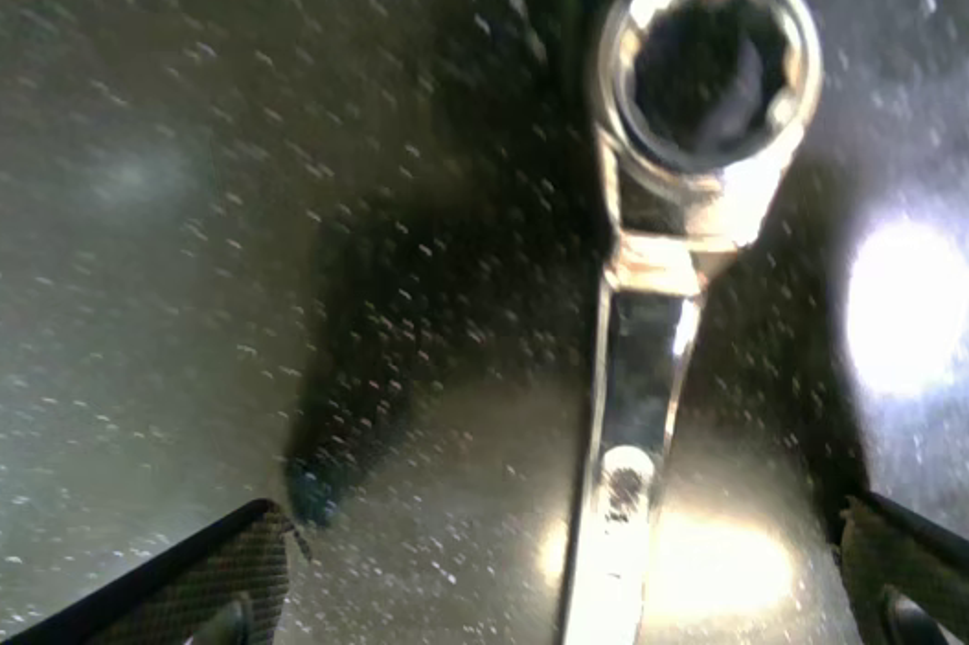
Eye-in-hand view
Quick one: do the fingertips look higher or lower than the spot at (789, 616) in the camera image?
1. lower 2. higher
2
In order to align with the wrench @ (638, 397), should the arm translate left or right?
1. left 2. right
2
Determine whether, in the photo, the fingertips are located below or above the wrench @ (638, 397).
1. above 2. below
2
